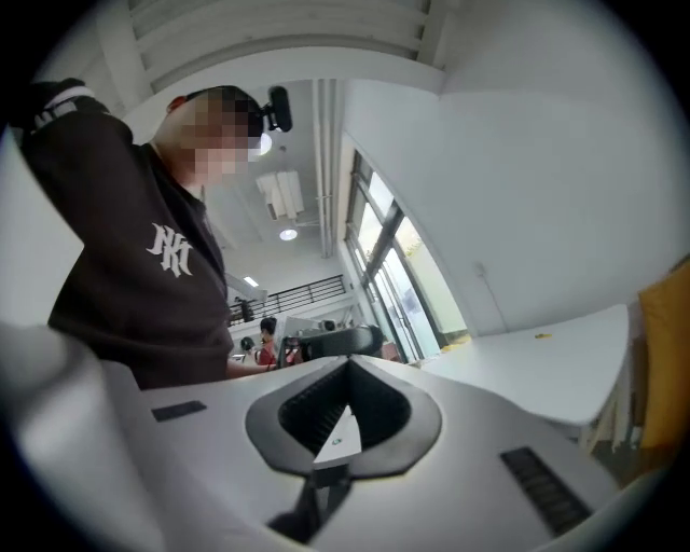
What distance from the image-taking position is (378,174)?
6.539 ft

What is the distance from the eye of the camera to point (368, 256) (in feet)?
14.14

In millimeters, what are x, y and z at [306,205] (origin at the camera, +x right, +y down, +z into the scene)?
(-1354, -2284, 5095)

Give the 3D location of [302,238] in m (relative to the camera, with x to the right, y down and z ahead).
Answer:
(-1.971, -1.542, 6.900)

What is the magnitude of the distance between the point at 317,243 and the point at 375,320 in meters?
4.14

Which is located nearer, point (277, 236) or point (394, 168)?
point (394, 168)

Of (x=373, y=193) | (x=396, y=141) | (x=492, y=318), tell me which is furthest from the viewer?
(x=373, y=193)

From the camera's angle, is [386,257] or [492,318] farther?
[386,257]

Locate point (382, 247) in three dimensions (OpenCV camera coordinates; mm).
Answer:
(681, -520, 3121)

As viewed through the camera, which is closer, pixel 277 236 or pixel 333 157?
pixel 333 157

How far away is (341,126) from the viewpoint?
8.625 ft

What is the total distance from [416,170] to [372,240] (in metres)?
2.55

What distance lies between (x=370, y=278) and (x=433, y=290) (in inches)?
84.47

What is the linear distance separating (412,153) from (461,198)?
73.7 cm

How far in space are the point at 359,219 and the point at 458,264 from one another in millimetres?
3551

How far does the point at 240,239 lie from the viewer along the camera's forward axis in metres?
5.90

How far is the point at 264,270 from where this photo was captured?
6.29m

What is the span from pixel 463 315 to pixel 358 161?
3.63m

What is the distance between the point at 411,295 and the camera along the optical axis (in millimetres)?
2724

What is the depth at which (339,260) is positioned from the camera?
6745 mm

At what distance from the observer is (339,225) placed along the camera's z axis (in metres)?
5.12

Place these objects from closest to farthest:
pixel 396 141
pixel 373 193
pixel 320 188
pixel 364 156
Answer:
1. pixel 396 141
2. pixel 364 156
3. pixel 373 193
4. pixel 320 188

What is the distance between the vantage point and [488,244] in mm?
957
